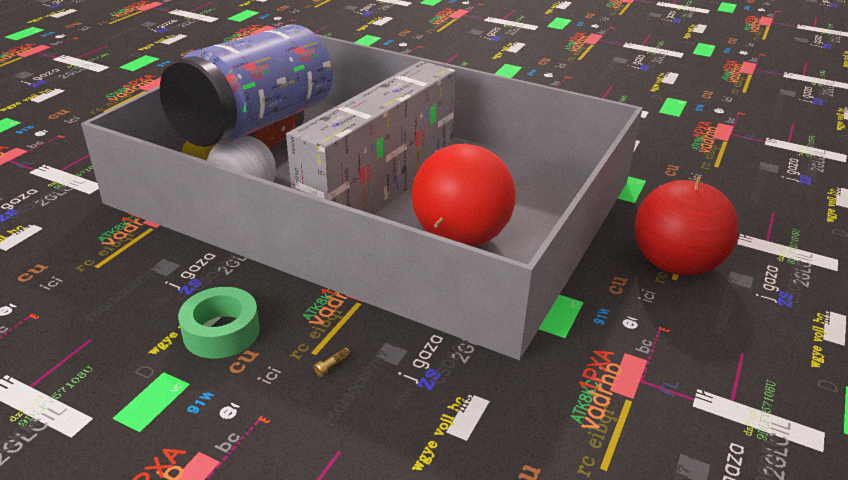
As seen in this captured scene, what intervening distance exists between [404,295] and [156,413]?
6.82 inches

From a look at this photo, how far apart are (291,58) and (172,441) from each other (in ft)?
1.052

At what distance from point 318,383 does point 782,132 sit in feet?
1.859

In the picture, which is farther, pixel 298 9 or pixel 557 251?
pixel 298 9

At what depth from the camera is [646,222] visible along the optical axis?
1.777ft

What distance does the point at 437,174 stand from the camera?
1.765 ft

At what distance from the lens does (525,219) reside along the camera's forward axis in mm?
615

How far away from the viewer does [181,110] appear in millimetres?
565

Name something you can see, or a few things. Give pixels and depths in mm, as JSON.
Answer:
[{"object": "jar", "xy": [245, 84], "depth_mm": 557}, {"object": "box", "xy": [375, 139], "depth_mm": 578}]

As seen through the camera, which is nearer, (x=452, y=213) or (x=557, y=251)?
(x=557, y=251)

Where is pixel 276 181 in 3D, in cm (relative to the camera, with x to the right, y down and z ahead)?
(-13.1, -5.2, 65.6)

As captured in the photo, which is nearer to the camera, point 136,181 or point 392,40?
point 136,181

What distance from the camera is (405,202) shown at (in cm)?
63.3

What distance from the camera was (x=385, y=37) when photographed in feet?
3.152

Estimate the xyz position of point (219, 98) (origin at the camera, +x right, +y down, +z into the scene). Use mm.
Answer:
(-150, -104, 541)

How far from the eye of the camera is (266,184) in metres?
0.515

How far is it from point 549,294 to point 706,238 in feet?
0.392

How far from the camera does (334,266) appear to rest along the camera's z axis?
1.723ft
